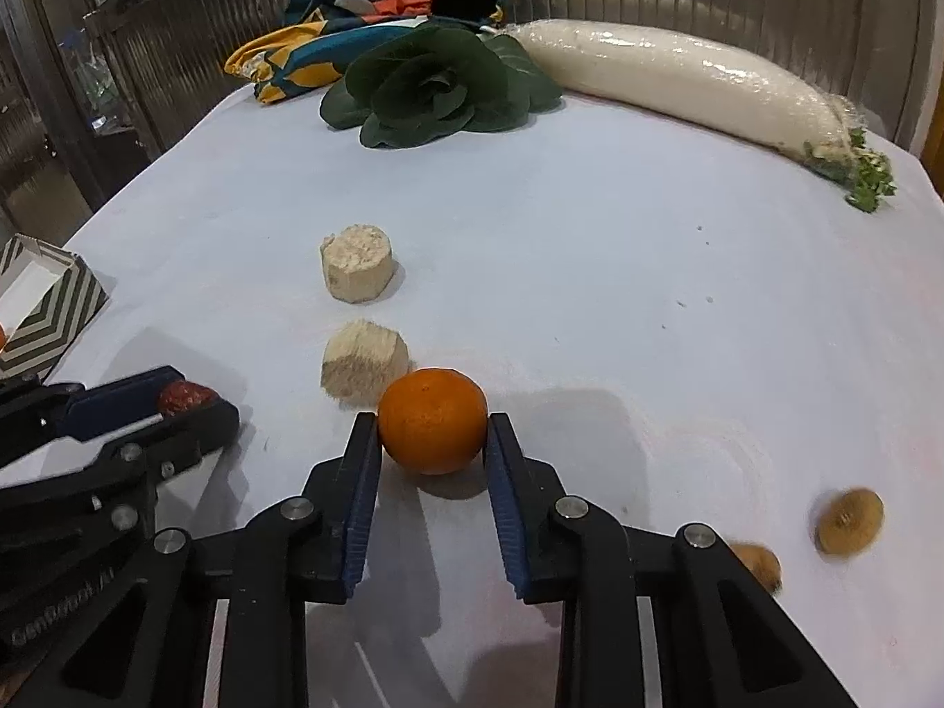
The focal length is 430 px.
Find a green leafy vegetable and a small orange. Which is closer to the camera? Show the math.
Green leafy vegetable: pixel (438, 80), depth ~ 27.5 cm
Small orange: pixel (433, 409), depth ~ 11.1 cm
Comparison: 11.1 < 27.5
Answer: small orange
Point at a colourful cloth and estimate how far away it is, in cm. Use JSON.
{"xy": [341, 12], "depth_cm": 45.2}
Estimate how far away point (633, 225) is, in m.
0.191
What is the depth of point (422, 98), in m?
0.283
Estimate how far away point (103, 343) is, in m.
0.198
